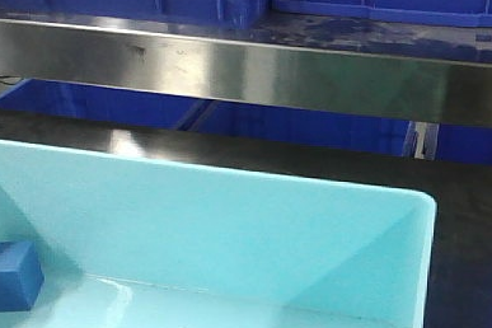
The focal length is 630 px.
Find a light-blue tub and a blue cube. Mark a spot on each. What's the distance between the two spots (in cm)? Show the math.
Light-blue tub: pixel (191, 272), depth ≈ 44.2 cm
Blue cube: pixel (4, 273), depth ≈ 41.1 cm
Offset in the image plane ≈ 11.6 cm
Depth offset = 44.2 − 41.1 = 3.1 cm
Total distance = √(offset in the image plane² + depth offset²) = √(11.6² + 3.1²) = 12.0 cm
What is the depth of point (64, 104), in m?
1.46
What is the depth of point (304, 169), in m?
0.61
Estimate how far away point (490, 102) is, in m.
0.56
